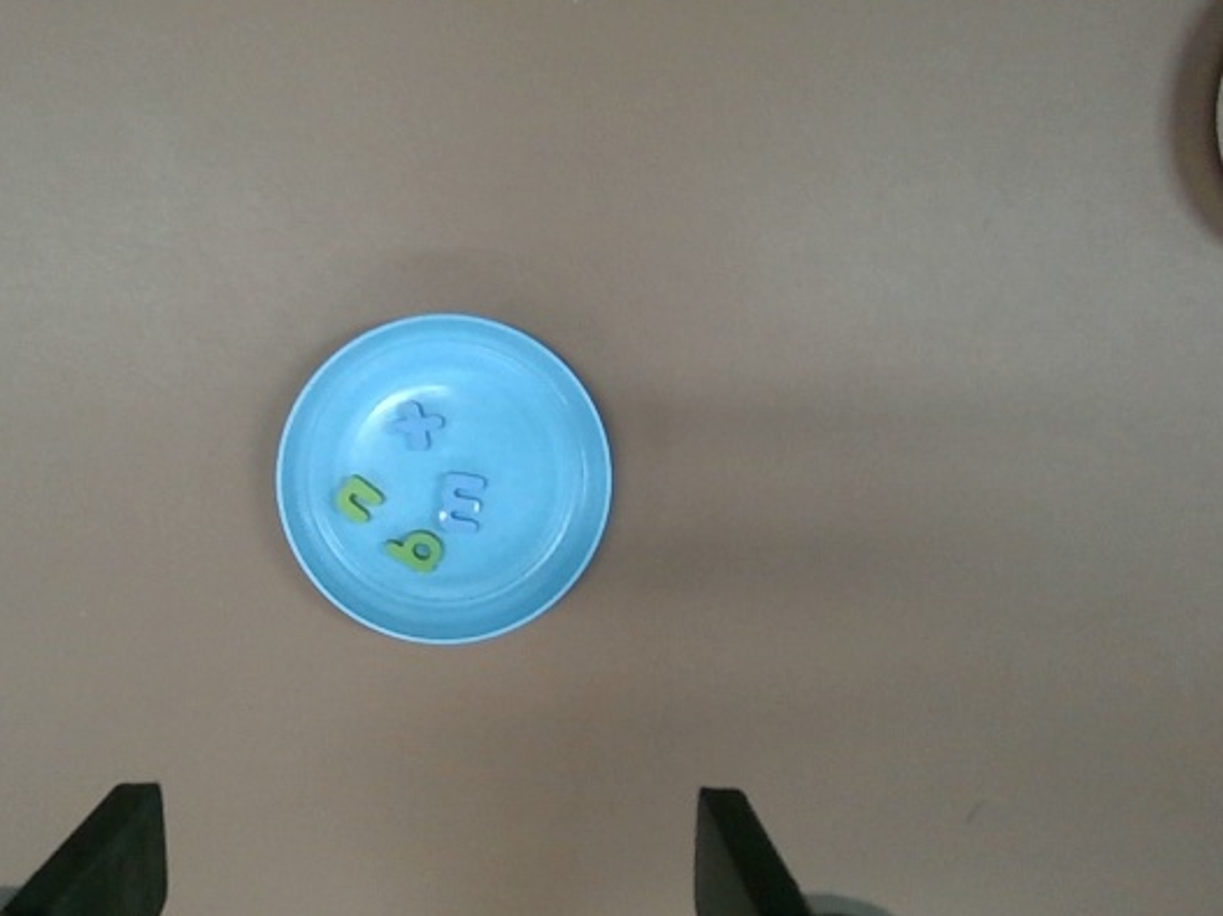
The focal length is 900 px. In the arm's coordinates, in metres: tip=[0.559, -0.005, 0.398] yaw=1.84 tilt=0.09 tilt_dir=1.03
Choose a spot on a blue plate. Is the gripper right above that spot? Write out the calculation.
Blue plate: pixel (445, 475)
Where the gripper would land: (429, 501)
Gap right in the image: about 0.011 m
Gap up in the image: about 0.016 m
Image right, in the arm's axes = (cos(yaw), sin(yaw)) = (cos(1.84), sin(1.84)) = (-0.266, 0.964)
Image up, in the arm's axes = (-sin(yaw), cos(yaw)) = (-0.964, -0.266)
Move = gap right * image right + gap up * image up = 0.011 * (-0.266, 0.964) + 0.016 * (-0.964, -0.266) = (-0.018, 0.006) m
Goal = tip + move = (0.559, -0.005) + (-0.018, 0.006) = (0.541, 0.001) m
Length of the move = sqrt((-0.018)^2 + 0.006^2) = 0.019 m
Lined up (within 0.02 m)? 0.019 < 0.02, so yes
